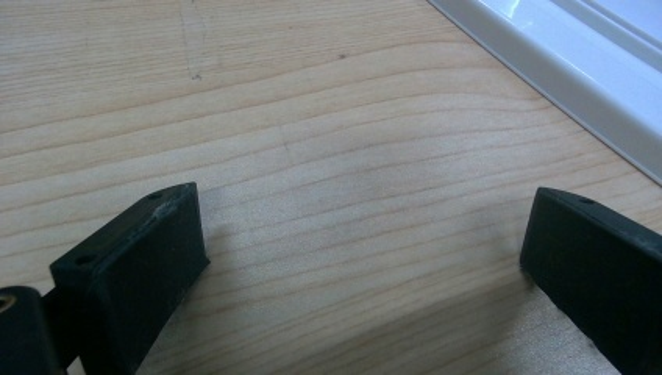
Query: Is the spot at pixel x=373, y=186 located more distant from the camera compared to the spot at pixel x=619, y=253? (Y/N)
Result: Y
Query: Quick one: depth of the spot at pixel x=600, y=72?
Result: 116 millimetres
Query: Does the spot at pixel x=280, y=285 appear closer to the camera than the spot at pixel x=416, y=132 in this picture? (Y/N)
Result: Y
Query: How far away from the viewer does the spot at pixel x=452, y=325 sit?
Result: 89 millimetres
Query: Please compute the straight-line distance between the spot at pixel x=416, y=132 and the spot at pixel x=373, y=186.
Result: 26 millimetres
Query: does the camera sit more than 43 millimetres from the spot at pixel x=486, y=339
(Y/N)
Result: Y
